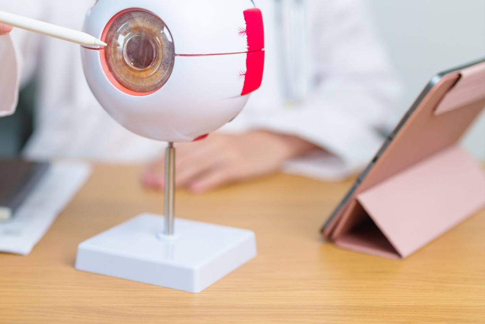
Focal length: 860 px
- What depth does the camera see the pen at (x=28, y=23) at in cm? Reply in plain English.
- The pen at (x=28, y=23) is at a depth of 60.7 cm.
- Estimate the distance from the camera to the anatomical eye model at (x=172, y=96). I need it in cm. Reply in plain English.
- The anatomical eye model at (x=172, y=96) is at a depth of 59.6 cm.
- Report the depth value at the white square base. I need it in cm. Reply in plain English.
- The distance between the lens and the white square base is 64.6 cm.
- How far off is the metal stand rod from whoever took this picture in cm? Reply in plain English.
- Relative to the camera, the metal stand rod sits at a depth of 67.3 cm.
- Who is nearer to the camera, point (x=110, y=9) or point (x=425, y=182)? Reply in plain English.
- Comparing how far point (x=110, y=9) and point (x=425, y=182) are from the camera, the nearer is point (x=110, y=9).
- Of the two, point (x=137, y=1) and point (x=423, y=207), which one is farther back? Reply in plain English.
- Comparing point (x=423, y=207) and point (x=137, y=1), the more distant object is point (x=423, y=207).
